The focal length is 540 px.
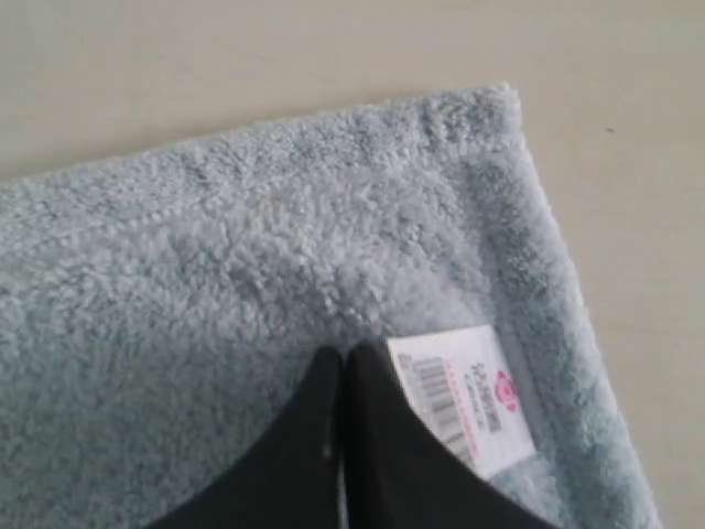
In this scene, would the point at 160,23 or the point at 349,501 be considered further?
the point at 160,23

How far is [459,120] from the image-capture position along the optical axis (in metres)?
0.14

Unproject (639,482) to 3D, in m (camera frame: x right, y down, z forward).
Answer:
(0.066, 0.055, 0.126)

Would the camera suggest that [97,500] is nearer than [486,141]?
Yes

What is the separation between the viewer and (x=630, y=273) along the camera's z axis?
0.469ft

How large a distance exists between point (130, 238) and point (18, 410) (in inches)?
1.62

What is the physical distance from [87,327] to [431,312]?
76mm

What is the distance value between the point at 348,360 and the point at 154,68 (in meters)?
0.09

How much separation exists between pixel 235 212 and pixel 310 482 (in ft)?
0.24

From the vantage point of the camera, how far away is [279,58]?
0.484 ft

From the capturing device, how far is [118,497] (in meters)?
0.11

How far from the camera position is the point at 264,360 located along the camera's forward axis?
120 mm

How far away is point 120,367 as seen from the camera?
11.6cm

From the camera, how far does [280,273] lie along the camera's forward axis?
0.12 meters

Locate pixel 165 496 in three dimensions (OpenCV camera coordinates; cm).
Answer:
(-3.8, 5.2, 11.3)

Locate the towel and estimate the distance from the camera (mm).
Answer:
[219,255], 123 mm

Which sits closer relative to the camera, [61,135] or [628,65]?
[61,135]

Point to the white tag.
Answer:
(468, 385)

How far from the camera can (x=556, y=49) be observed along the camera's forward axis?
15.9cm
